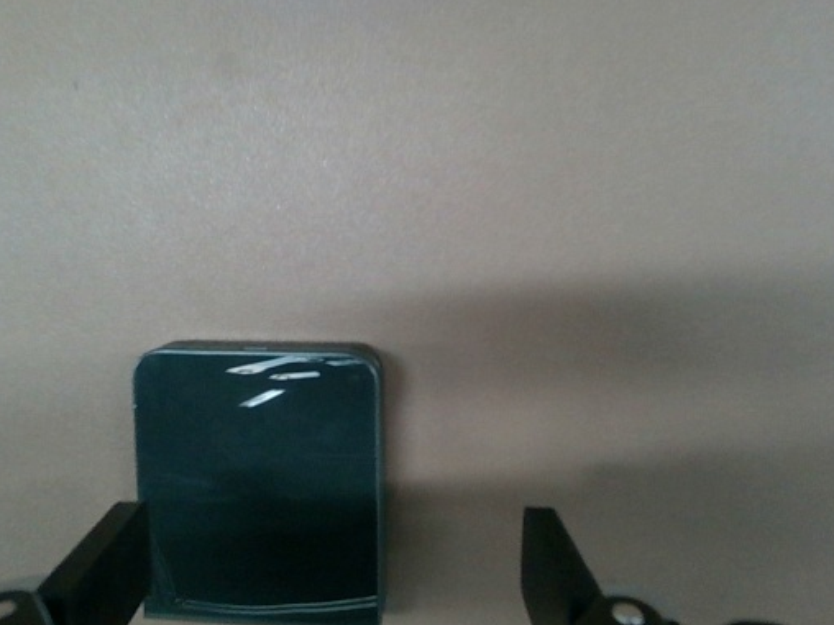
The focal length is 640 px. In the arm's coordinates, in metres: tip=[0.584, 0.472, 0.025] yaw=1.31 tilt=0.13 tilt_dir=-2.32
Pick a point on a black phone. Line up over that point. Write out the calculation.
Black phone: pixel (266, 488)
Where the gripper would land: (352, 497)
Gap right in the picture ≈ -0.025 m
Gap up in the picture ≈ 0.002 m
Picture right, in the arm's axes = (cos(yaw), sin(yaw)) = (cos(1.31), sin(1.31)) = (0.258, 0.966)
Picture up, in the arm's axes = (-sin(yaw), cos(yaw)) = (-0.966, 0.258)
Move = gap right * picture right + gap up * picture up = -0.025 * (0.258, 0.966) + 0.002 * (-0.966, 0.258) = (-0.008, -0.024) m
Goal = tip + move = (0.584, 0.472) + (-0.008, -0.024) = (0.576, 0.448) m
Distance to move = sqrt((-0.008)^2 + (-0.024)^2) = 0.025 m
Lined up already (within 0.02 m)? 0.025 >= 0.02, so no
